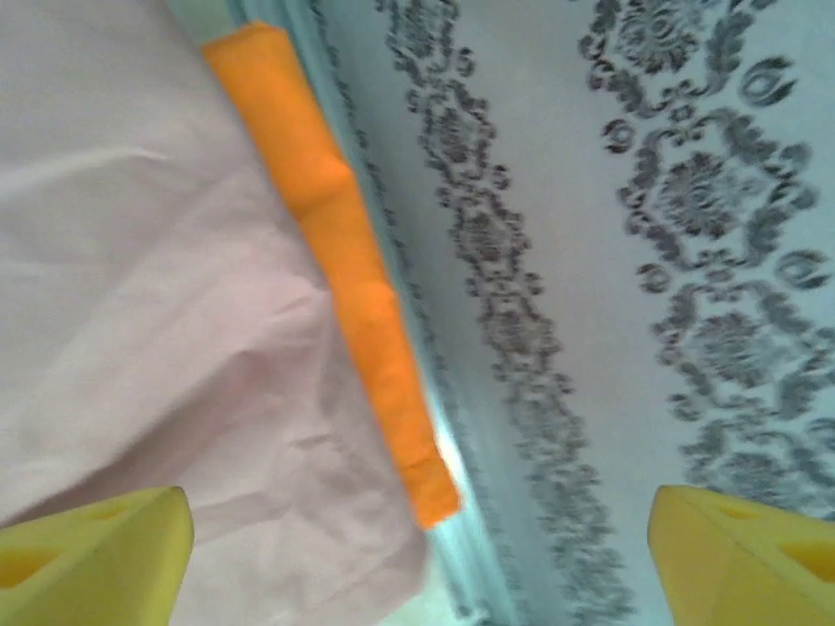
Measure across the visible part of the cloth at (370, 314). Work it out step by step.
Actual span ≈ 28.1 cm
Opposite edges: (240, 31), (457, 503)
Span in pixels = √((457 - 240)² + (503 - 31)²) = 519 px
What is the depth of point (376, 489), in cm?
25.2
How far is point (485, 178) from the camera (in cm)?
27.0
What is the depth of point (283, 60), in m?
0.247
